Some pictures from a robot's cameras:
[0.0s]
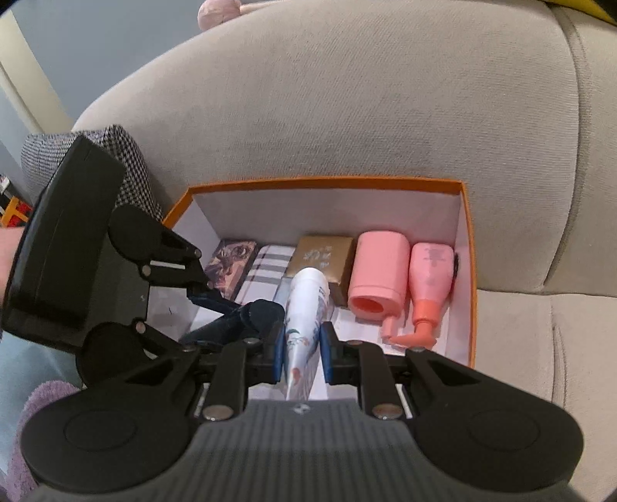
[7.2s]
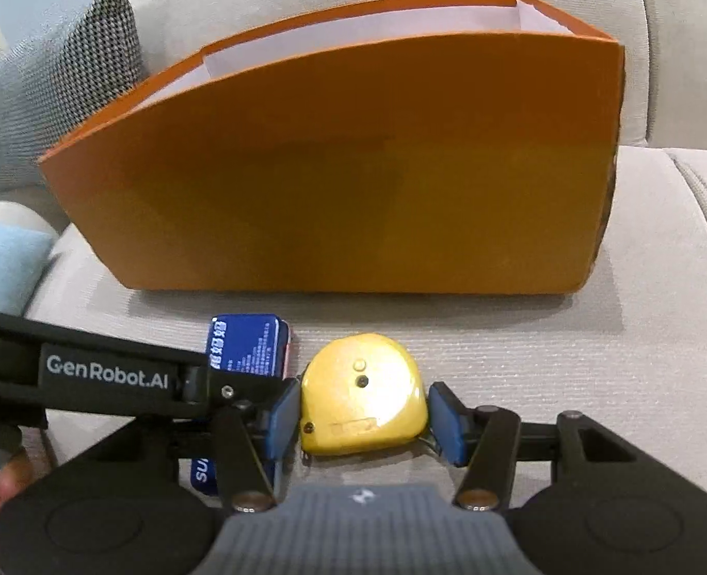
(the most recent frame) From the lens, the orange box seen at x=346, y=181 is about 0.139 m away.
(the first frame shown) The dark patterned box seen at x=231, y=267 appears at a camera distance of 0.329 m.
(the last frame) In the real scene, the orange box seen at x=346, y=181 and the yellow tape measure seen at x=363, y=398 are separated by 0.082 m, point to point.
